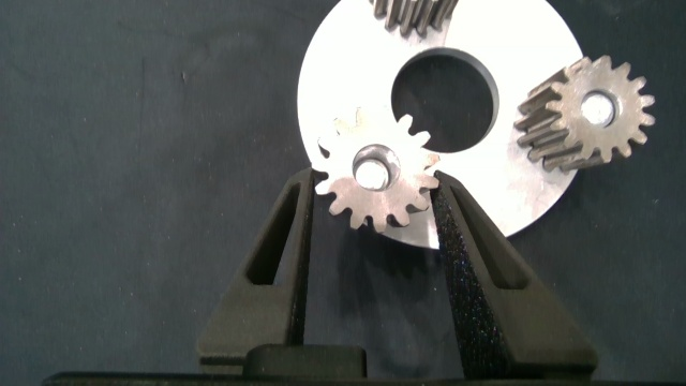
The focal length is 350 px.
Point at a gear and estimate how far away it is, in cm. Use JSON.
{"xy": [582, 121], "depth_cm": 13.4}
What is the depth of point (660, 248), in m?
0.168
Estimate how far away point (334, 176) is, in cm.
10.9
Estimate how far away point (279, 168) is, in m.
0.168
